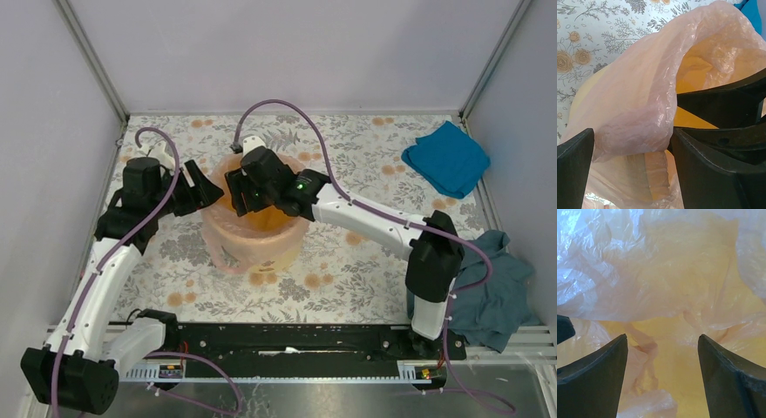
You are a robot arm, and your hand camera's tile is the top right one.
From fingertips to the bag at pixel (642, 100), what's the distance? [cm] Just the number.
3.4
